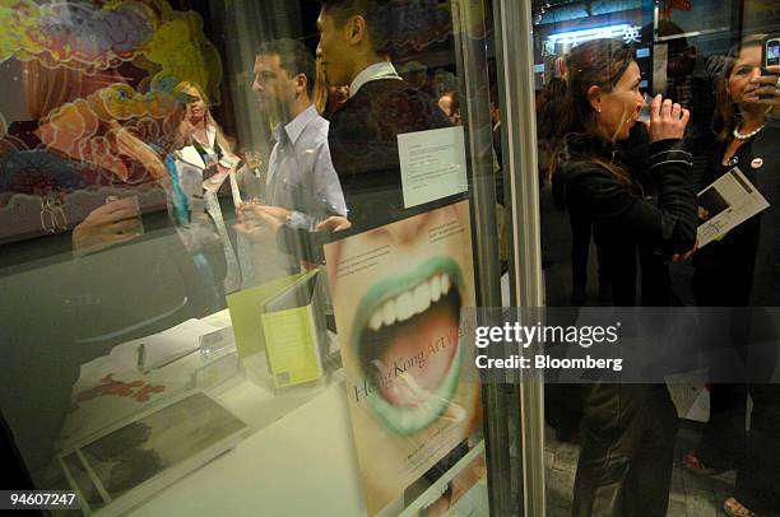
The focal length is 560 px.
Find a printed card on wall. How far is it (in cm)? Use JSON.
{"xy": [432, 164], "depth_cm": 105.0}
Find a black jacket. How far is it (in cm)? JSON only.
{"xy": [628, 205], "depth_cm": 135.7}
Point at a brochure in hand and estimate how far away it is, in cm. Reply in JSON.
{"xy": [727, 205], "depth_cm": 147.3}
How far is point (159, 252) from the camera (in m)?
0.74
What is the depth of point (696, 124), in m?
1.44
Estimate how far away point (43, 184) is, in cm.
65.0
